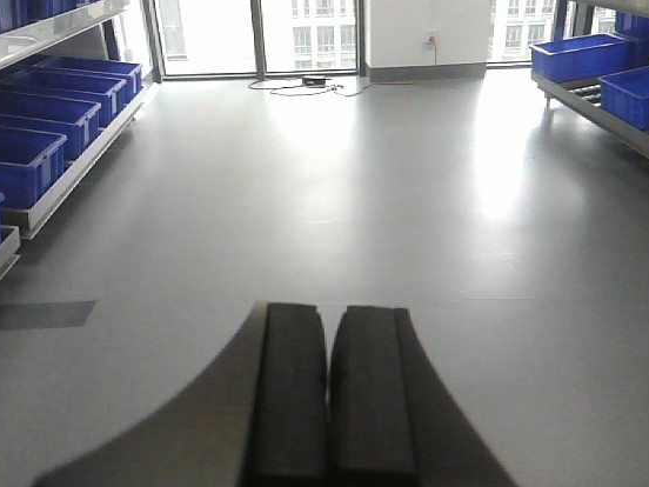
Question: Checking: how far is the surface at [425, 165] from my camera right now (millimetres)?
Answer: 2678

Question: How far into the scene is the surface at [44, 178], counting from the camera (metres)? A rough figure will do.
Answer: 1.91

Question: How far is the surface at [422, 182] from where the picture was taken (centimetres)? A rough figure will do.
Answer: 253

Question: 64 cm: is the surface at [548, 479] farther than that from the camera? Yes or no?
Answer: yes

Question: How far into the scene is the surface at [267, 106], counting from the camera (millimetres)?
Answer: 3580

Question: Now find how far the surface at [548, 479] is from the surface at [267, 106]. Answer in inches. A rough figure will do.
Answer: 111

